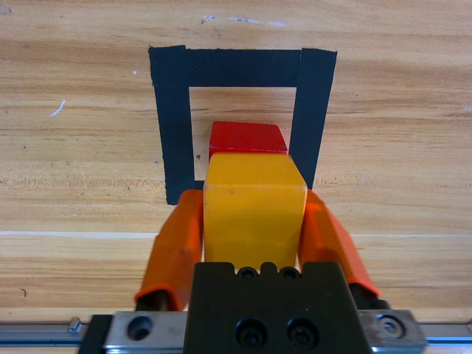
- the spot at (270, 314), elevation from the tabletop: 128 millimetres
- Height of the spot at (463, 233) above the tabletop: 0 millimetres
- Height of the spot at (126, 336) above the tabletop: 128 millimetres
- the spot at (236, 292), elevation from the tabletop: 122 millimetres
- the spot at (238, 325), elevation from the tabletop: 131 millimetres
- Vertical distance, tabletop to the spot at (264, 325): 131 millimetres
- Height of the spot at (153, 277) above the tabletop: 107 millimetres
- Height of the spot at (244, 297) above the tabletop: 123 millimetres
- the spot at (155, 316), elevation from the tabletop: 123 millimetres
